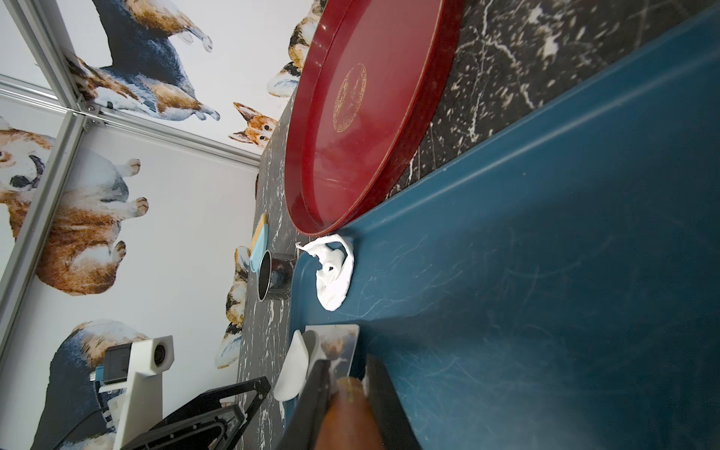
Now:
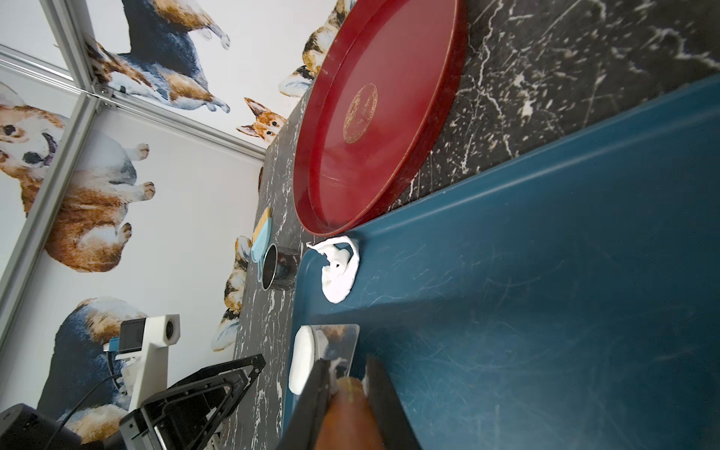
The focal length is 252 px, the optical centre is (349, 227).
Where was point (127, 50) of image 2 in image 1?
[109, 62]
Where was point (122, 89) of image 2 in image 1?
[108, 105]
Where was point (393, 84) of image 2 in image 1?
[383, 60]
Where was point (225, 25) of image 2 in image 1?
[205, 26]
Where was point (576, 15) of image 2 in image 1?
out of view
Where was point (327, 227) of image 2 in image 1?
[322, 226]
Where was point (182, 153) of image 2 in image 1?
[174, 166]
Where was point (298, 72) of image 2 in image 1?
[286, 70]
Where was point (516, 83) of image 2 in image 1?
[532, 20]
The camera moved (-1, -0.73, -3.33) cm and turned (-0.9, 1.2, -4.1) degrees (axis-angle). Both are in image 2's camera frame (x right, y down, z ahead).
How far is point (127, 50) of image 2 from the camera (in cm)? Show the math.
Same point in image 1: (109, 62)
Lens distortion: small, but non-square pixels can throw off triangulation
Estimated depth ≈ 54.1 cm
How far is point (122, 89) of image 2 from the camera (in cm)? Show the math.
Same point in image 1: (108, 105)
Lens distortion: small, but non-square pixels can throw off triangulation
Estimated depth ≈ 64.7 cm
